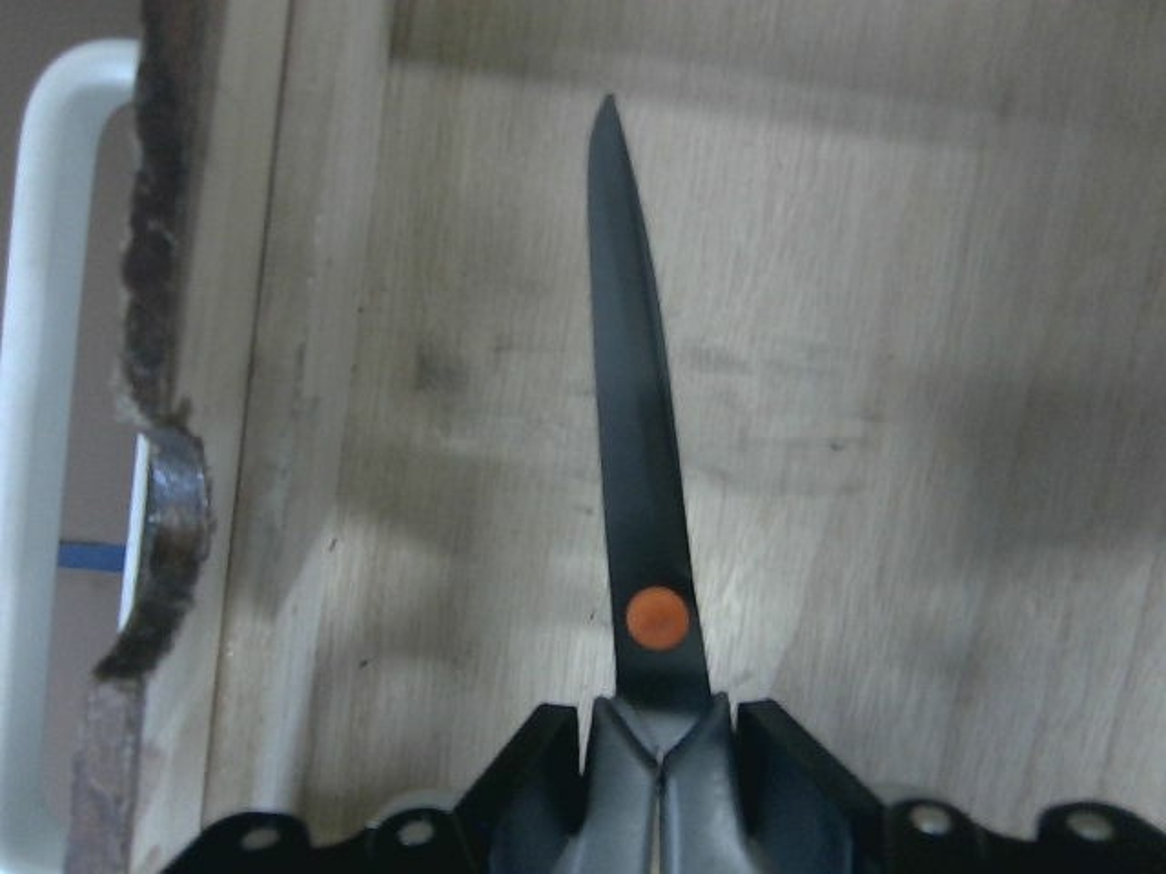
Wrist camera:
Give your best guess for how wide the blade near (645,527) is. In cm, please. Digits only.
1.3
